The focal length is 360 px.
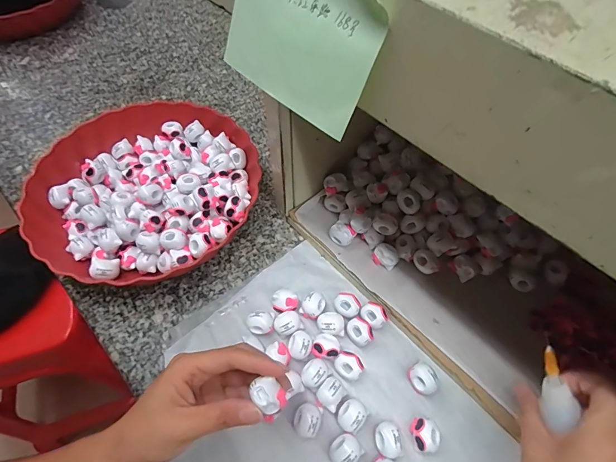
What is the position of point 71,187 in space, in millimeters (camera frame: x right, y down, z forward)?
(-275, -51, 423)

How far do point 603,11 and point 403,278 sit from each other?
26.8cm

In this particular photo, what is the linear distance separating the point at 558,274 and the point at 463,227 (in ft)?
0.34

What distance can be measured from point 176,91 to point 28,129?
0.706 ft

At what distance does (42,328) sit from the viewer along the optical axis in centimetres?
63.1

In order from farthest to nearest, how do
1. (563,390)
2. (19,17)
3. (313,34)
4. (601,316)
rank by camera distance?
(19,17)
(601,316)
(563,390)
(313,34)

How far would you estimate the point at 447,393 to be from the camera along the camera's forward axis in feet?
1.06

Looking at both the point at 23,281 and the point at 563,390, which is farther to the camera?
the point at 23,281

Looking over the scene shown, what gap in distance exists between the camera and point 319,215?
1.302ft

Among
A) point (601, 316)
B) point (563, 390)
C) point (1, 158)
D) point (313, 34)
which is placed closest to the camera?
point (313, 34)

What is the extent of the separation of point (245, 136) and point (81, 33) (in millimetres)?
461

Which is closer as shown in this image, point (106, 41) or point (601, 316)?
point (601, 316)

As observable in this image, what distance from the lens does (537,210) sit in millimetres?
160

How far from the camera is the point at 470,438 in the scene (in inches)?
12.02

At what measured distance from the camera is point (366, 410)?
30.9cm

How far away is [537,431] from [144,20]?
80.6 cm

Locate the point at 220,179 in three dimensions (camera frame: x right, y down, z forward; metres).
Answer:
(-0.099, -0.058, 0.407)

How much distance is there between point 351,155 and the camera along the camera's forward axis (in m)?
0.40

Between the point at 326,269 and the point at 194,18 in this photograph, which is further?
the point at 194,18

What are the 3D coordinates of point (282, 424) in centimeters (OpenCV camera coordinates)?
(-2.2, 16.4, 30.7)

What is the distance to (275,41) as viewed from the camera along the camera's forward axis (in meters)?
0.20

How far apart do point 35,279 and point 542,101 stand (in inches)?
30.85

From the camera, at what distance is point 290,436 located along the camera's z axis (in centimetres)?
30.3
